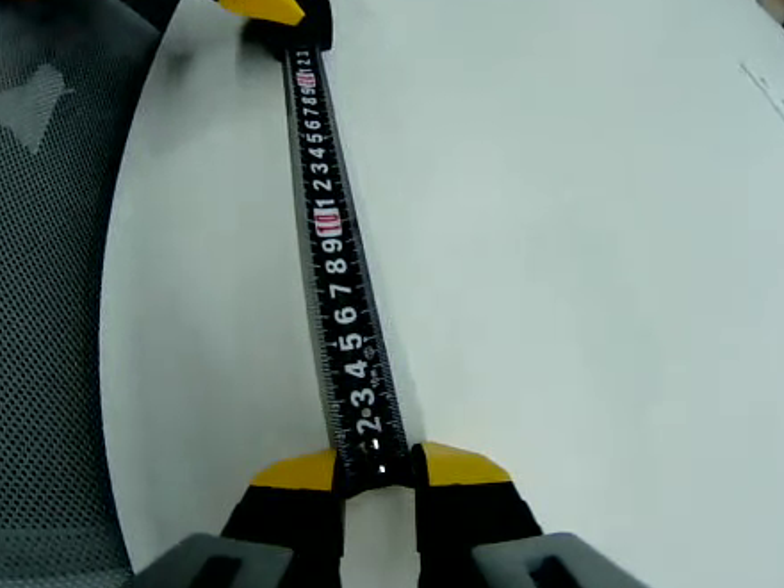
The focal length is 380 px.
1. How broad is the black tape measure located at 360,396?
about 0.9 in
